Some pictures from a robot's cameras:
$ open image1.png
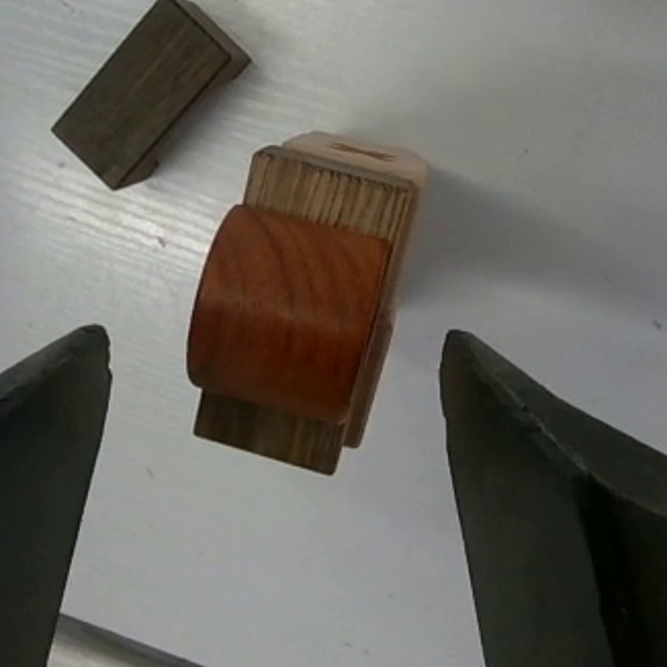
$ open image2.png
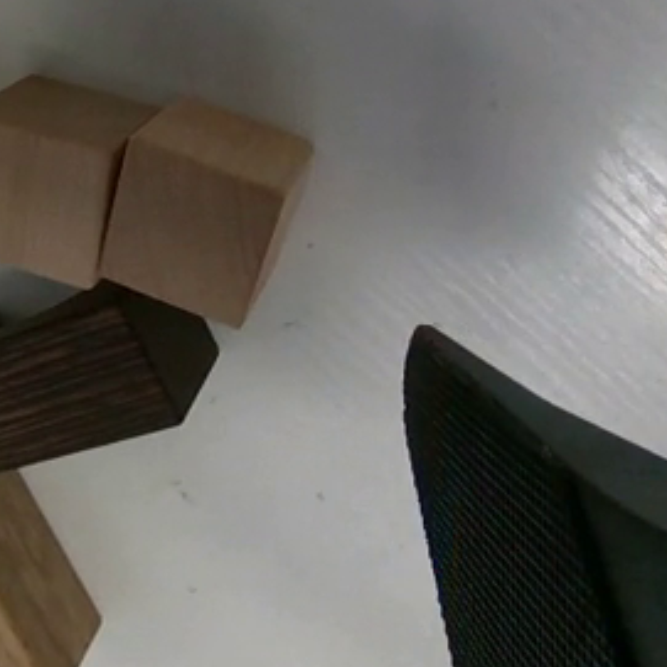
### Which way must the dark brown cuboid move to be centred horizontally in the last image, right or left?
Right.

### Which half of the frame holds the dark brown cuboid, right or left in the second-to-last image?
Left.

